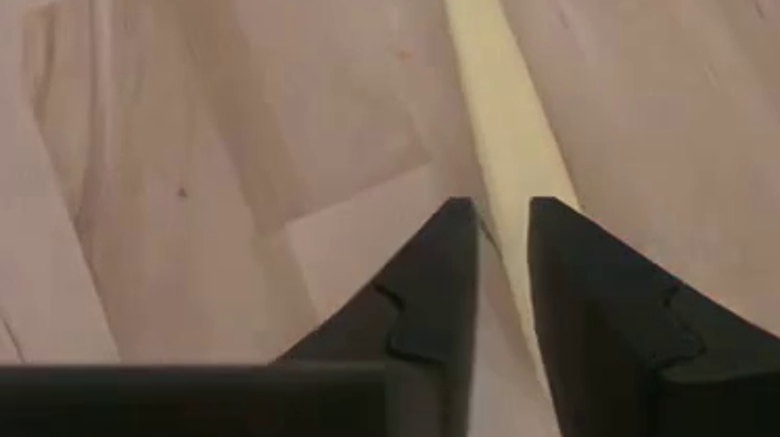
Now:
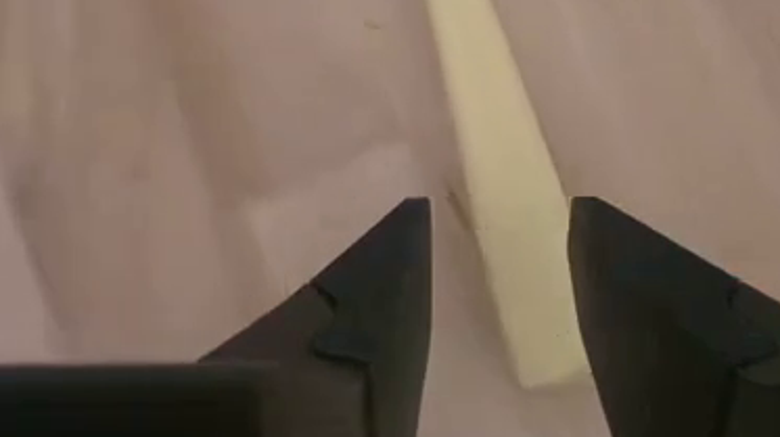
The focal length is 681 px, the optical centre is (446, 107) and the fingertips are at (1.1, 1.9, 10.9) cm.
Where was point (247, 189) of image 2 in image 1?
[286, 209]
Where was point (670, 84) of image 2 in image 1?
[682, 103]
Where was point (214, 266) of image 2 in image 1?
[258, 283]
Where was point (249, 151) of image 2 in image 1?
[286, 173]
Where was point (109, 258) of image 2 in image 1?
[162, 277]
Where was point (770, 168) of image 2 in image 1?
[779, 181]
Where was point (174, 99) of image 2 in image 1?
[215, 122]
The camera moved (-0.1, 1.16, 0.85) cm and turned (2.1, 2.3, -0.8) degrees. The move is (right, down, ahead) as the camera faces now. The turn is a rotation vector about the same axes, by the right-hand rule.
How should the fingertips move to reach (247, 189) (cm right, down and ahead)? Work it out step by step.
Match in image 1: (286, 209)
Lens distortion: small
Without the rotation = (286, 209) rotated by (-2.1, -2.3, 0.8) degrees = (254, 233)
Disparity in y = 233 - 189 = 44 px
Pixels from centre = 233 - 107 = 126 px
Depth = (focal length × move down - pixels from centre × move ahead) / disparity = (681 × 1.16 - 126 × 0.85) / 44 = (789.96 - 107.1) / 44 = 682.86 / 44 = 15.5 cm
Right of the camera = (x - centre x) × depth / focal length = (247 - 446) × 15.5 / 681 = -4.5 cm
Down from the camera = (y - centre y) × depth / focal length = (189 - 107) × 15.5 / 681 = 1.9 cm
Offset = (right, down, depth) - fingertips = (-4.5, 1.9, 15.5) - (1.1, 1.9, 10.9) = (-5.6, 0.0, 4.6) cm
Between the fingers? no
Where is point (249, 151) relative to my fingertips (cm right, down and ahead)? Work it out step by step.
Match in image 1: (286, 173)
Lens distortion: small
Without the rotation = (286, 173) rotated by (-2.1, -2.3, 0.8) degrees = (255, 197)
Disparity in y = 197 - 151 = 46 px
Pixels from centre = 197 - 107 = 90 px
Depth = (focal length × move down - pixels from centre × move ahead) / disparity = (681 × 1.16 - 90 × 0.85) / 46 = (789.96 - 76.5) / 46 = 713.46 / 46 = 15.5 cm
Right of the camera = (x - centre x) × depth / focal length = (249 - 446) × 15.5 / 681 = -4.5 cm
Down from the camera = (y - centre y) × depth / focal length = (151 - 107) × 15.5 / 681 = 1.0 cm
Offset = (right, down, depth) - fingertips = (-4.5, 1.0, 15.5) - (1.1, 1.9, 10.9) = (-5.6, -0.9, 4.6) cm
Between the fingers? no
